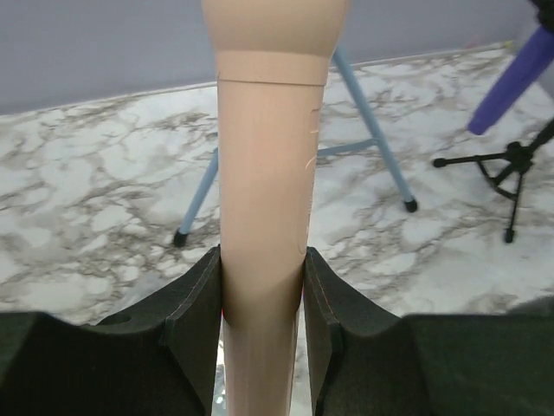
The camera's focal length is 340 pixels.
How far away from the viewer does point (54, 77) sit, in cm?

About 57.2 centimeters

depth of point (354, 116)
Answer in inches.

About 24.5 inches

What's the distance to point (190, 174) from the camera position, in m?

About 0.546 meters

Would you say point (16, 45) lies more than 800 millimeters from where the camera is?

Nope

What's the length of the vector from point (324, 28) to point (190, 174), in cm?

About 48.0 centimeters

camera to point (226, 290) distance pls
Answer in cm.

About 13.2 centimeters

